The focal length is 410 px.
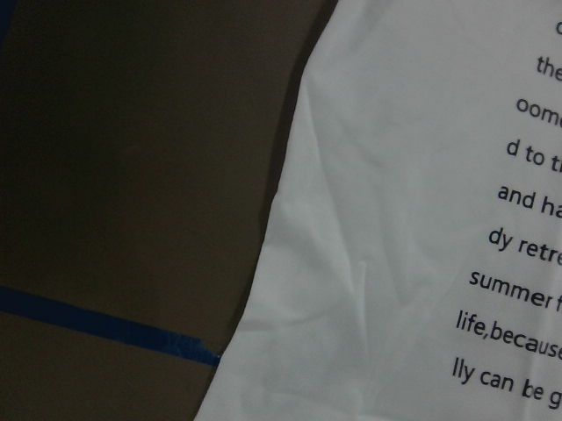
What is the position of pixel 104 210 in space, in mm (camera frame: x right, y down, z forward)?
(-70, -1, 163)

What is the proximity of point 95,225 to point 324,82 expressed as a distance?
110 mm

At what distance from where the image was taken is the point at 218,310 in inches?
6.62

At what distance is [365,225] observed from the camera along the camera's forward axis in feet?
0.568

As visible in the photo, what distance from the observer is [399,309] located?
0.174 m

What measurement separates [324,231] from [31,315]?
0.399 ft

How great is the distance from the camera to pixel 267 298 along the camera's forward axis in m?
0.170

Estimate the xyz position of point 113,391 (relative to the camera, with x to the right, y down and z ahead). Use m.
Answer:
(-0.067, 0.072, 0.164)

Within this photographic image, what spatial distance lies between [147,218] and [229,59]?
0.241 ft

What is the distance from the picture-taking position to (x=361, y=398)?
176 millimetres

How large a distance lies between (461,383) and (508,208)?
0.080m

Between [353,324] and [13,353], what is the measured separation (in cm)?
13.7

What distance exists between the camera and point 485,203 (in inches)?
7.06

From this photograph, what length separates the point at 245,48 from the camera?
16.8 centimetres

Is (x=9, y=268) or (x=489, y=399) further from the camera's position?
(x=489, y=399)

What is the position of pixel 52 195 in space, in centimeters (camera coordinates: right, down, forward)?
(-9.0, -0.7, 16.1)

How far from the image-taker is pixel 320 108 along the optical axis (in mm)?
171

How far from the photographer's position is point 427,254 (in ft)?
0.579

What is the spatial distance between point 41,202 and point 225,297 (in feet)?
0.268

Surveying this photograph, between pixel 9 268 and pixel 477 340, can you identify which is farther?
pixel 477 340
